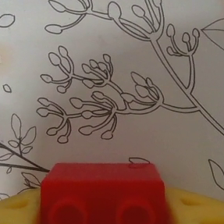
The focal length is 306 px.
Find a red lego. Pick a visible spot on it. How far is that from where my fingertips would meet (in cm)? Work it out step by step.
Where the fingertips would meet: pixel (104, 201), depth: about 9.3 cm
Red lego: pixel (100, 181), depth: about 7.6 cm
Forward = object depth - fingertip depth = 7.6 - 9.3 = -1.7 cm
Right of the fingertips: about -0.1 cm
Down from the fingertips: about -1.2 cm
Straight-line distance = sqrt(forward^2 + right^2 + down^2) = sqrt((-1.7)^2 + (-0.1)^2 + (-1.2)^2) = 2.1 cm
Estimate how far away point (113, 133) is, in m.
0.095
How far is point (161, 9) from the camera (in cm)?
9.5
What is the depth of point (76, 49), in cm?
9.6
